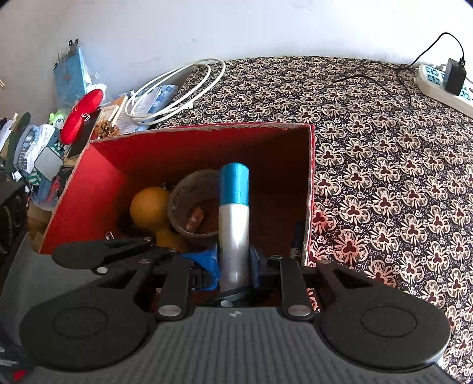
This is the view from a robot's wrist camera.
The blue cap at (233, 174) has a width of 0.7 inches.
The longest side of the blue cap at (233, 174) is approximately 1.0 inches.
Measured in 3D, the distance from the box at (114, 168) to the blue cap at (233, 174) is 10.3 inches.
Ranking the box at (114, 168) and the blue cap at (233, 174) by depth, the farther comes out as the box.
